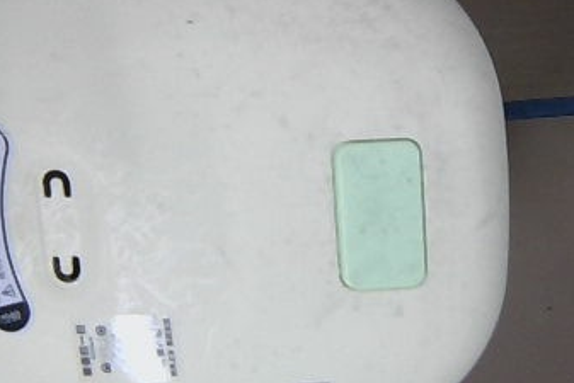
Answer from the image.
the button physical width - 2.5 cm
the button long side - 4.4 cm
